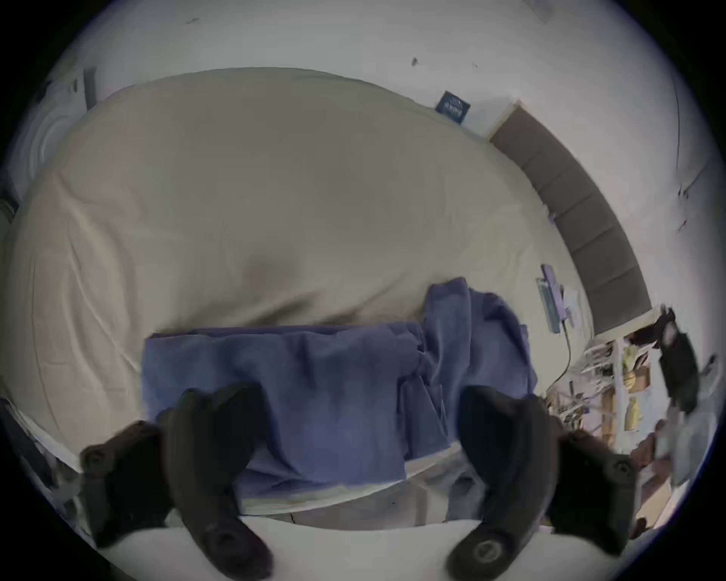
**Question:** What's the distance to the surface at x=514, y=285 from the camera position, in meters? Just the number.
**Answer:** 0.384

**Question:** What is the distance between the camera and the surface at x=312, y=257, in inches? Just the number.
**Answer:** 8.3

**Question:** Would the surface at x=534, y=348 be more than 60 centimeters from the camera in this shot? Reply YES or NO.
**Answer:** NO

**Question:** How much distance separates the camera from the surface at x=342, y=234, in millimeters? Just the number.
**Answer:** 238

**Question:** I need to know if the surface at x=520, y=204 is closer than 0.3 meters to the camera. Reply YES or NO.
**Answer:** NO

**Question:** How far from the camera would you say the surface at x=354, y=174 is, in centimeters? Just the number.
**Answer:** 28.7

